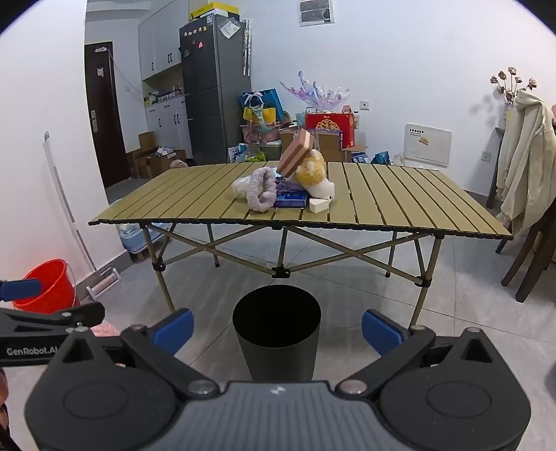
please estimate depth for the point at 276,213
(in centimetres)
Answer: 57.2 cm
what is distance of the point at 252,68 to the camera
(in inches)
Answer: 92.0 in
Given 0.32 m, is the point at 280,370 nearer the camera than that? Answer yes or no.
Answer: no
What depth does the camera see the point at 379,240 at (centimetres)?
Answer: 140.3 cm
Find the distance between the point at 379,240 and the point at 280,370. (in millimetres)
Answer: 1049 mm
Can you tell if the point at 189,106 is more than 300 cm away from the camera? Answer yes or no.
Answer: no
